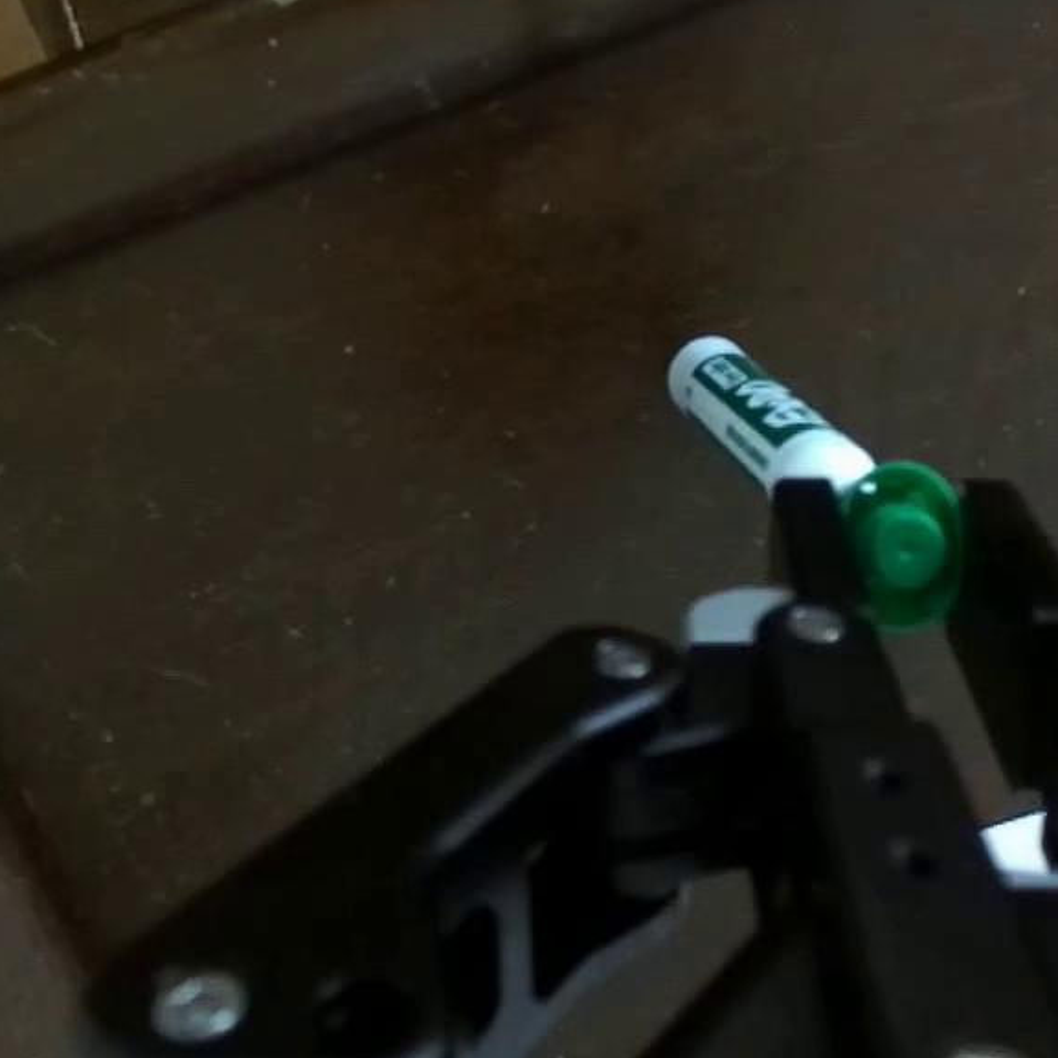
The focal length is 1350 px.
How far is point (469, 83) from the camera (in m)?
0.276
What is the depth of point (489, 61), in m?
0.273
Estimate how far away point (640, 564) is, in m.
0.305
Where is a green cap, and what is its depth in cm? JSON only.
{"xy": [900, 507], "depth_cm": 16.1}
